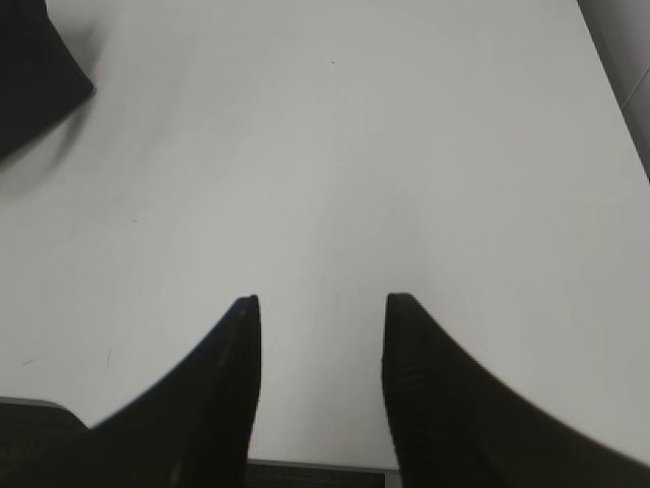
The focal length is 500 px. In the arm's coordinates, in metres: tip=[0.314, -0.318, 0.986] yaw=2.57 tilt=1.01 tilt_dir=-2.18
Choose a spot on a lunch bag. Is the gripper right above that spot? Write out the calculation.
Lunch bag: pixel (36, 72)
Where the gripper would land: (300, 465)
Offset right in the image ≈ -0.216 m
Offset up in the image ≈ 0.286 m
Image right, in the arm's axes = (cos(yaw), sin(yaw)) = (cos(2.57), sin(2.57)) = (-0.841, 0.541)
Image up, in the arm's axes = (-sin(yaw), cos(yaw)) = (-0.541, -0.841)
Move = offset right * image right + offset up * image up = -0.216 * (-0.841, 0.541) + 0.286 * (-0.541, -0.841) = (0.027, -0.357) m
Target = tip + move = (0.314, -0.318) + (0.027, -0.357) = (0.341, -0.675) m
Distance to move = sqrt(0.027^2 + (-0.357)^2) = 0.358 m
Lined up (within 0.02 m)? 0.358 >= 0.02, so no
